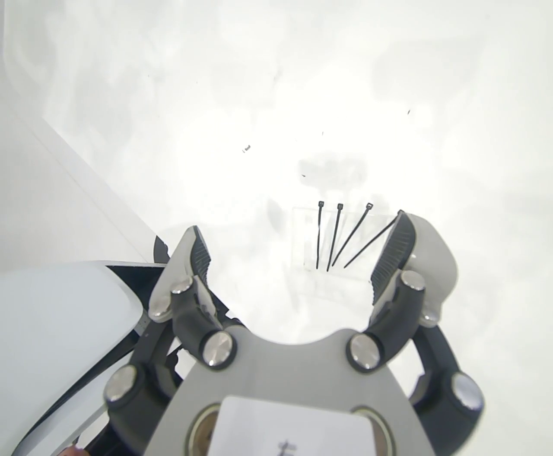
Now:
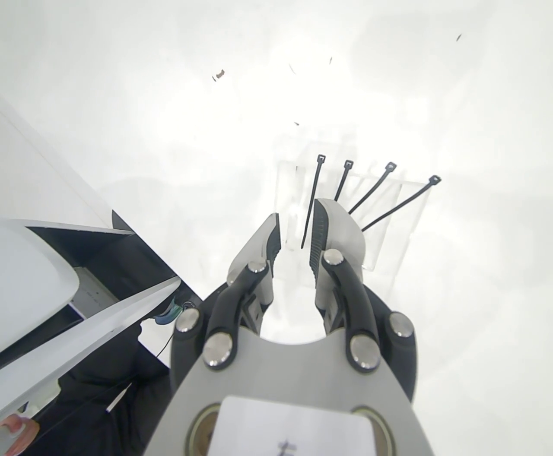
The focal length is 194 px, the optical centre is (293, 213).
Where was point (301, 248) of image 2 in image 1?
[316, 268]
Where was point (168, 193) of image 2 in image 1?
[211, 233]
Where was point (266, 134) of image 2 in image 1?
[281, 187]
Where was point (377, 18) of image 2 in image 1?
[349, 111]
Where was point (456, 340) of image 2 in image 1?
[457, 344]
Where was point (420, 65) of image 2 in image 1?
[382, 136]
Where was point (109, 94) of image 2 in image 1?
[172, 169]
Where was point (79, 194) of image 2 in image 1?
[123, 234]
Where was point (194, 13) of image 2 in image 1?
[229, 116]
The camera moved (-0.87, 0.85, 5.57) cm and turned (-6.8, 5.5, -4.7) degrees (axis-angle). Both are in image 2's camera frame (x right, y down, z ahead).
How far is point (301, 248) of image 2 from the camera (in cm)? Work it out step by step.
Same point in image 1: (316, 268)
Lens distortion: small
Without the rotation = (316, 268) rotated by (6.8, -5.5, 4.7) degrees = (293, 244)
Shift in x = 293 - 301 = -8 px, too small to triangulate
Estimated depth ≈ 18.6 cm
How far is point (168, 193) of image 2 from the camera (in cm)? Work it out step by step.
Same point in image 1: (211, 233)
Lens distortion: small
Without the rotation = (211, 233) rotated by (6.8, -5.5, 4.7) degrees = (188, 202)
Shift in x = 188 - 168 = 20 px
Pixels from centre = 188 - 293 = -105 px
Depth = (focal length × move right - pixels from centre × move ahead) / shift = (194 × (-0.87) - (-105) × 5.57) / 20 = (-168.78 - (-584.85)) / 20 = 416.07 / 20 = 20.8 cm
